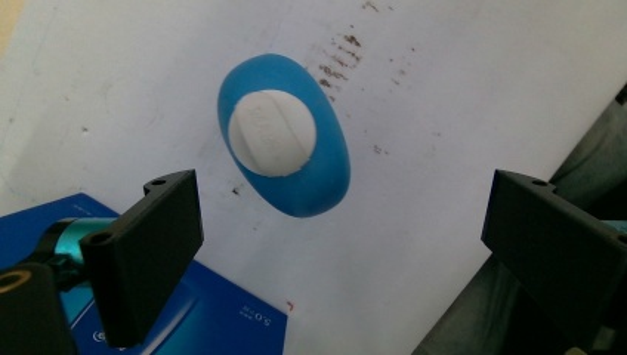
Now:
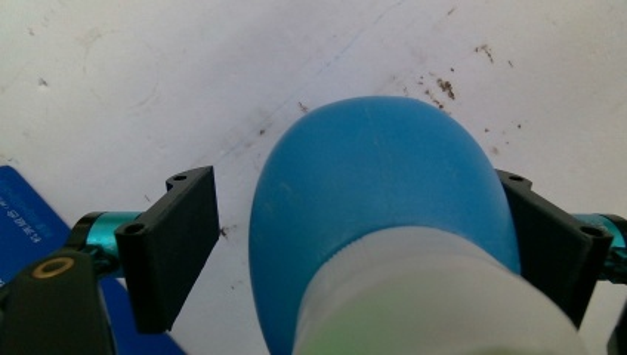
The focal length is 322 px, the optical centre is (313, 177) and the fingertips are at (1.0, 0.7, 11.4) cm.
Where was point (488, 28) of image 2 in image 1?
out of view
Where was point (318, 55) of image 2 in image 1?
[258, 48]
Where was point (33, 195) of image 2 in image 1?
[102, 207]
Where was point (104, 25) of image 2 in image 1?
[111, 77]
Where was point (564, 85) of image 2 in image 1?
[433, 10]
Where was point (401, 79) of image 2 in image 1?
[319, 45]
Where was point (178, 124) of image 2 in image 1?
[181, 128]
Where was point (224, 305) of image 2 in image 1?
[253, 243]
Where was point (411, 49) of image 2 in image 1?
[319, 22]
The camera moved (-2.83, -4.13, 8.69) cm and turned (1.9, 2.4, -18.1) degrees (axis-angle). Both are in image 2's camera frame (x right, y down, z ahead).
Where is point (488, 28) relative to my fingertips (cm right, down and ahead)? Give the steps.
In image 1: out of view, so can't triangulate
Estimated depth ≈ 20.2 cm
Right of the camera = (x - centre x) × depth / focal length = (488 - 313) × 20.2 / 322 = 11.0 cm
Down from the camera = (y - centre y) × depth / focal length = (28 - 177) × 20.2 / 322 = -9.3 cm
From the fingertips = (right, down, depth) - fingertips = (11.0, -9.3, 20.2) - (1.0, 0.7, 11.4) = (10.0, -10.0, 8.8) cm
Between the fingers? no
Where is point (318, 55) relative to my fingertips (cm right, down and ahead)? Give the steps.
In image 1: (258, 48)
Lens distortion: small
Without the rotation = (258, 48) rotated by (-1.9, -2.4, 18.1) degrees = (286, 47)
Disparity in x = 286 - 318 = -32 px
Pixels from centre = 286 - 313 = -27 px
Depth = (focal length × move right - pixels from centre × move ahead) / disparity = (322 × (-2.83) - (-27) × 8.69) / (-32) = (-911.26 - (-234.63)) / (-32) = -676.63 / (-32) = 21.1 cm
Right of the camera = (x - centre x) × depth / focal length = (318 - 313) × 21.1 / 322 = 0.3 cm
Down from the camera = (y - centre y) × depth / focal length = (55 - 177) × 21.1 / 322 = -8.0 cm
From the fingertips = (right, down, depth) - fingertips = (0.3, -8.0, 21.1) - (1.0, 0.7, 11.4) = (-0.7, -8.7, 9.7) cm
Between the fingers? no
